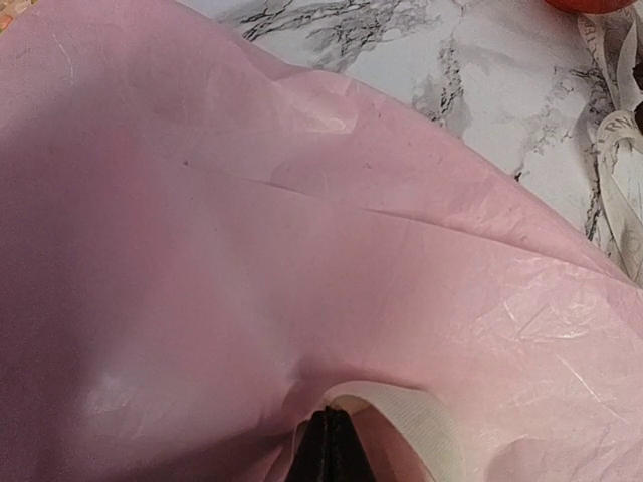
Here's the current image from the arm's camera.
The estimated depth of pixel (143, 85) from the camera is 12.2 centimeters.
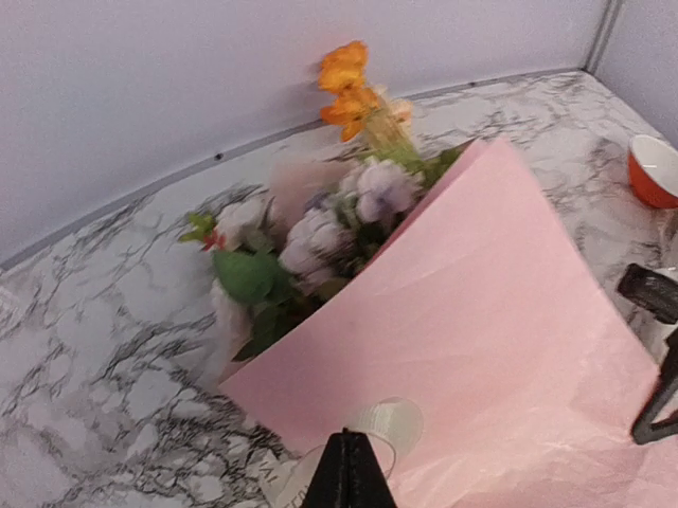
The estimated depth of pixel (484, 472) from the camera is 20.9 centimeters.
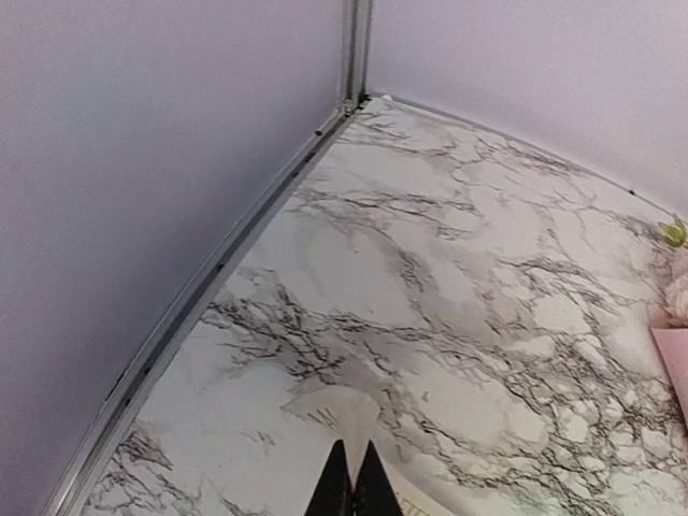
The estimated depth of pixel (329, 158) from the camera is 36.9 centimeters.
